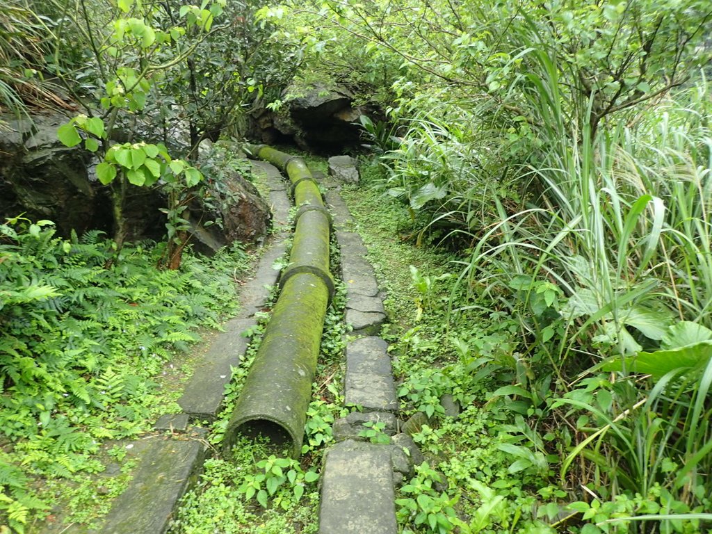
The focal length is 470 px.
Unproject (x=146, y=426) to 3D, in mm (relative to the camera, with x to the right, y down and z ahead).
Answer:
(-1095, 834, 2436)

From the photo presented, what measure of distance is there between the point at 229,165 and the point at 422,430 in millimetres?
3326

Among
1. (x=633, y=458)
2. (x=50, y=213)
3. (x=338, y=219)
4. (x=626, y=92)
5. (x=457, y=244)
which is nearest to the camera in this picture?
(x=633, y=458)

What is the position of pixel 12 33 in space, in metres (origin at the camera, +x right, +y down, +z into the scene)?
(-2.14, -1.45, 2.90)

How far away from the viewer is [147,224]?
376cm

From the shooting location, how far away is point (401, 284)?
407 centimetres

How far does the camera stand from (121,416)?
2455 mm

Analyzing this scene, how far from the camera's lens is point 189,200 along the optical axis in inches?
152

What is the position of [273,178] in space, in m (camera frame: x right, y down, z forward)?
(-1.25, -1.35, 7.09)

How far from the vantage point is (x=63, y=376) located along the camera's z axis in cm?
242

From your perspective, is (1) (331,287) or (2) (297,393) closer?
(2) (297,393)

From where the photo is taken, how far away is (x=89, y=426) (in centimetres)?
233

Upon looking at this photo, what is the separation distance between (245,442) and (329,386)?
620 mm

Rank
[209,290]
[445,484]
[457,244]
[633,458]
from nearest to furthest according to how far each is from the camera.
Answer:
[633,458], [445,484], [209,290], [457,244]

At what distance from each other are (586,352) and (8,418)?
2.63m

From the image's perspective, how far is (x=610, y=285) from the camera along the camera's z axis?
6.01ft

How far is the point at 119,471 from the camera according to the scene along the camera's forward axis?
215 centimetres

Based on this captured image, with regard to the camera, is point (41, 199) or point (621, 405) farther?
point (41, 199)

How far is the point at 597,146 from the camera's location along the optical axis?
110 inches

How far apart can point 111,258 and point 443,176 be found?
2.86 meters

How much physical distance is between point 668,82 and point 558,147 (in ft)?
2.21

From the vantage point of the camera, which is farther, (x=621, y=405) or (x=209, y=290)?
(x=209, y=290)

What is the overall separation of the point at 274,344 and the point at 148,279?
1249 millimetres
